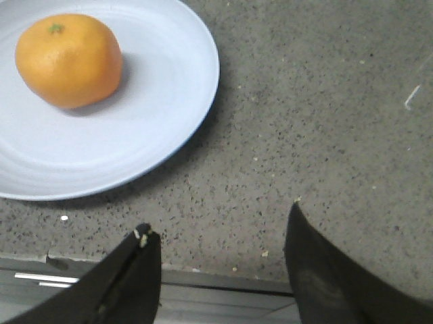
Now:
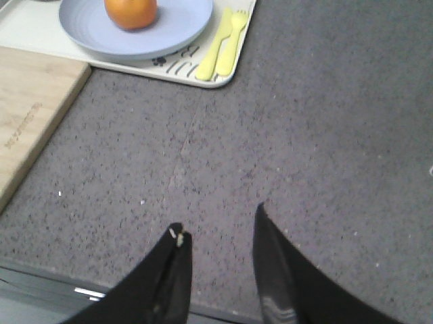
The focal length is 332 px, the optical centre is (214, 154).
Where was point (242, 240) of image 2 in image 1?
[200, 174]
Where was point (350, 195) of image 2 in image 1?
[332, 106]
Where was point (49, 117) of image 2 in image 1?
out of view
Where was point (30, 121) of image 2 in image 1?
out of view
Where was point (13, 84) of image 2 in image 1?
out of view
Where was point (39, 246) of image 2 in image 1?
out of view
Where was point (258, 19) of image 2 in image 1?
out of view
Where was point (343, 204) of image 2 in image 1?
[324, 117]
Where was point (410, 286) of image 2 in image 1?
[418, 204]
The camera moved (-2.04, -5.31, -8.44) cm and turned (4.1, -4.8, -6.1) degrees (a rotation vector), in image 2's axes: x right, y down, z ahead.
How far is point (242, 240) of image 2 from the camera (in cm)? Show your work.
In image 1: (200, 174)
Lens distortion: small
Without the rotation = (200, 174) rotated by (-4.1, 4.8, 6.1) degrees = (224, 198)
Disparity in y = 198 - 240 = -42 px
Pixels from centre = 198 - 154 = 44 px
Depth = (focal length · move down - pixels from centre · move ahead) / disparity = (332 · (-5.31) - 44 · (-8.44)) / (-42) = (-1762.92 - (-371.36)) / (-42) = -1391.56 / (-42) = 33.1 cm
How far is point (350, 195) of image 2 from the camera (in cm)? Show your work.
In image 1: (332, 106)
Lens distortion: small
Without the rotation = (332, 106) rotated by (-4.1, 4.8, 6.1) degrees = (367, 143)
Disparity in y = 143 - 195 = -52 px
Pixels from centre = 143 - 154 = -11 px
Depth = (focal length · move down - pixels from centre · move ahead) / disparity = (332 · (-5.31) - (-11) · (-8.44)) / (-52) = (-1762.92 - 92.84) / (-52) = -1855.76 / (-52) = 35.7 cm
